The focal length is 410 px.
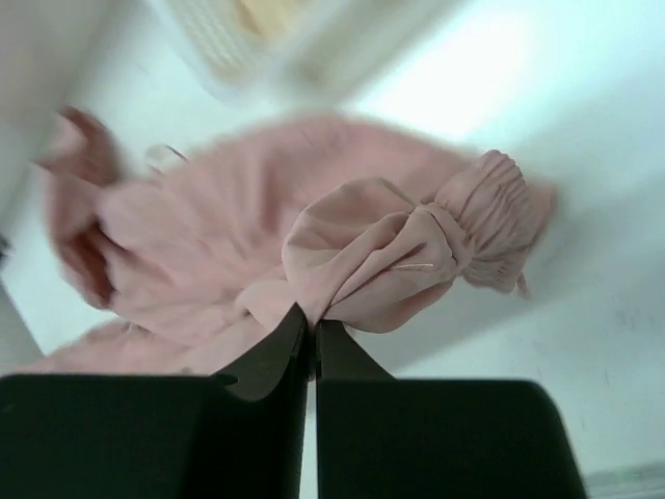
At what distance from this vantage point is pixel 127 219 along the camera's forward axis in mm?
479

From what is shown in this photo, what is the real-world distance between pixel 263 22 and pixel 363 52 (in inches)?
3.79

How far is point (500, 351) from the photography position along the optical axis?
0.38m

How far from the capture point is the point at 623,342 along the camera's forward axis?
32.9 cm

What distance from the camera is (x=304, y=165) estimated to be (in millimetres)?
352

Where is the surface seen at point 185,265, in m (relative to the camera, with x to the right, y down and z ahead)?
(-0.165, 0.011, 0.454)

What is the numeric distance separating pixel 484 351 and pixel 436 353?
0.05m

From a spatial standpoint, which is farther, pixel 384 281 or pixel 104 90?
pixel 104 90

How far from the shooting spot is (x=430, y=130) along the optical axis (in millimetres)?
362

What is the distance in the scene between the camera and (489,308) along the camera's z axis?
0.38 meters

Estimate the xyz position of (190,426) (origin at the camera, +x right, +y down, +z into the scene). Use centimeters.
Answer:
(-1.1, 1.3, 3.1)

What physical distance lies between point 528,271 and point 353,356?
310 millimetres

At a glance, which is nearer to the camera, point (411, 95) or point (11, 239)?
point (411, 95)

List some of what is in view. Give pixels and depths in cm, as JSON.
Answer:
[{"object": "trousers", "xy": [395, 255], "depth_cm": 13.3}]

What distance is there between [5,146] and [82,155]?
0.14m

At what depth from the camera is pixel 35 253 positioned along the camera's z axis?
0.76m

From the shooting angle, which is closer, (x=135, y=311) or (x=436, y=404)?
(x=436, y=404)

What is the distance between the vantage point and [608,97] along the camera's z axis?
0.968ft
